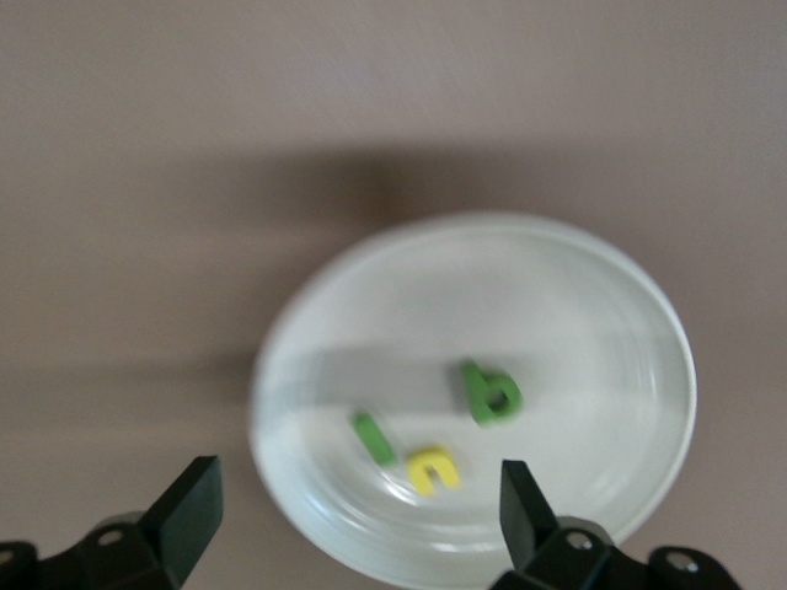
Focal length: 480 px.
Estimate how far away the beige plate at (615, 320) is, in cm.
20.9
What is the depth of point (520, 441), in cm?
23.9
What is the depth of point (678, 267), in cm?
21.3
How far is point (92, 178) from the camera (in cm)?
20.1
